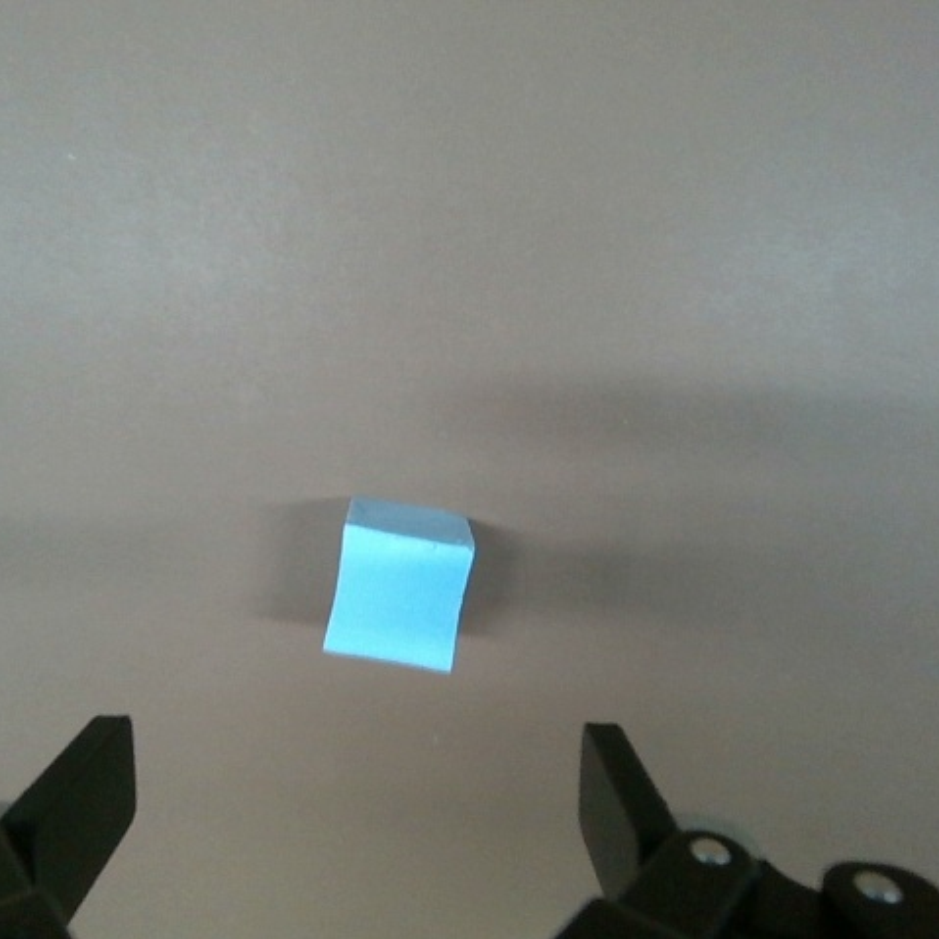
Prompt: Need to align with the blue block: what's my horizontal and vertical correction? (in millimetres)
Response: Right by 10 mm, up by 13 mm

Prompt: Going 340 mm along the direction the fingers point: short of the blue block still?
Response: No

